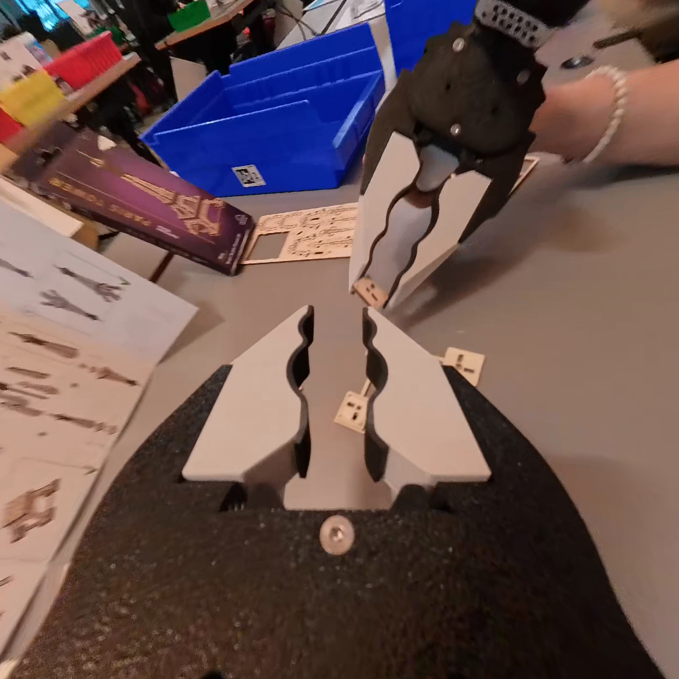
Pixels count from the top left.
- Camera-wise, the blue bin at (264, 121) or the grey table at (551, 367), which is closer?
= grey table
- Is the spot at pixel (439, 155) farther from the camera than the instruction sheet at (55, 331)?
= no
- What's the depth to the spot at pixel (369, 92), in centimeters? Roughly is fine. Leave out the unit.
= 39
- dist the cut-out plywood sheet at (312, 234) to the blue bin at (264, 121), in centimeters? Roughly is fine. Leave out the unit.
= 13
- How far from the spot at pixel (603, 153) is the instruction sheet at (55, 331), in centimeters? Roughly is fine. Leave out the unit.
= 49
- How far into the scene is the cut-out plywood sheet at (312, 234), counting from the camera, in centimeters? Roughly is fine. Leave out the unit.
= 34
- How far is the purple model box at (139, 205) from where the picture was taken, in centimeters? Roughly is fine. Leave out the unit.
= 30
